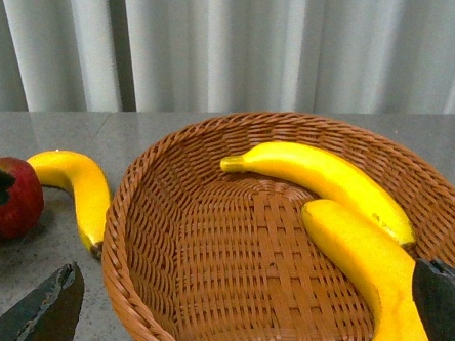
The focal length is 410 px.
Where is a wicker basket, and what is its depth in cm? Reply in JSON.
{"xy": [220, 288], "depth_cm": 29.5}
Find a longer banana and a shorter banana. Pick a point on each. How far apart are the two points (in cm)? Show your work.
Longer banana: pixel (309, 167), depth: about 38.6 cm
Shorter banana: pixel (73, 172), depth: about 40.1 cm
Gap across the image: about 22.9 cm
Depth gap = 40.1 - 38.6 = 1.5 cm
Total distance = sqrt(gap across the image^2 + depth gap^2) = sqrt(22.9^2 + 1.5^2) = 22.9 cm
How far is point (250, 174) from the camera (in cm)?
42.4
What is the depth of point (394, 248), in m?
0.28
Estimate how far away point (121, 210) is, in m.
0.29
